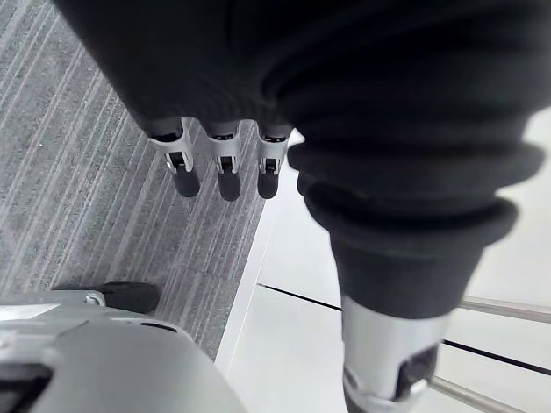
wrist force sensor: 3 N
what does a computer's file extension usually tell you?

the type of file

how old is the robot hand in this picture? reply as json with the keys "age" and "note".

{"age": null, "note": "can't tell the hand's age from a photo"}

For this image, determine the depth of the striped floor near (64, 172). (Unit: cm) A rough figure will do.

46 cm

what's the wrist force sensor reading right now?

the wrist force sensor reads 3 N.

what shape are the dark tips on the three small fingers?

they're short and stubby with rounded ends.

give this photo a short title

robot hand above a striped grey floor

